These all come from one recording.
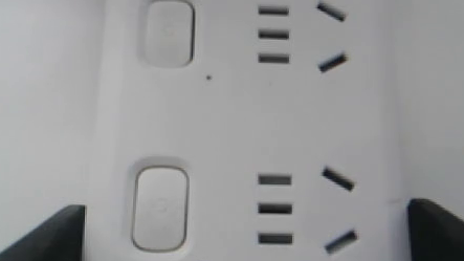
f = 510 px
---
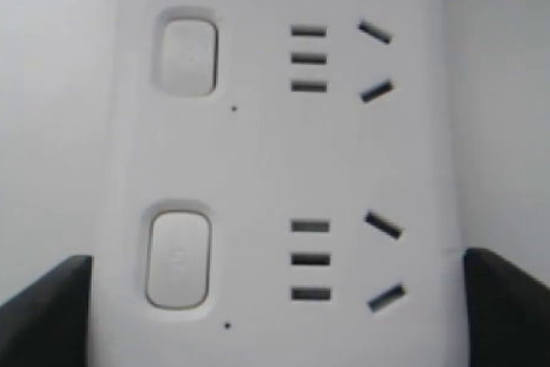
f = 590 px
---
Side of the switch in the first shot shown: left.
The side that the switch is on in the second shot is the left.
